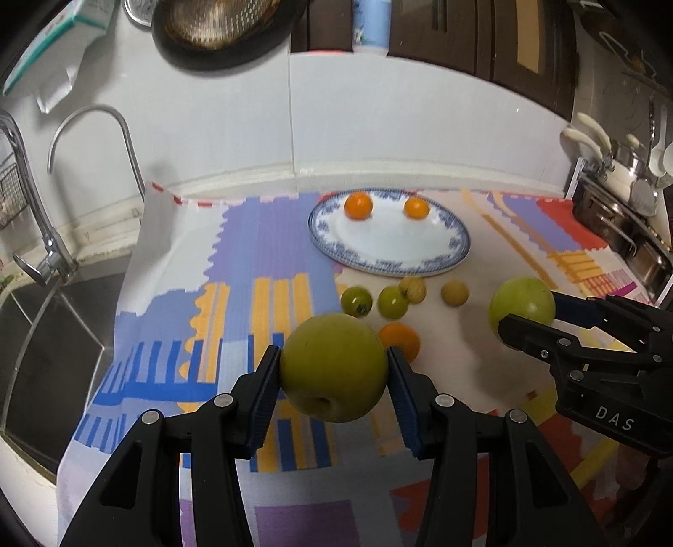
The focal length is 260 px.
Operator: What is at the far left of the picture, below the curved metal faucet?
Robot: A metal sink
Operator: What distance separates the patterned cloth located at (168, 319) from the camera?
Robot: 22.7 centimeters.
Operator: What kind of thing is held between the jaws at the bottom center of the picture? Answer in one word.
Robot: Fruit
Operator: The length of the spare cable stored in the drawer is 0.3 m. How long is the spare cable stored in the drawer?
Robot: The spare cable is 0.3 m long.
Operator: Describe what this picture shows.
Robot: Two black robot grippers hold round green fruits above a counter covered with a colorful cloth, with smaller fruits and a blue and white plate nearby in a kitchen.
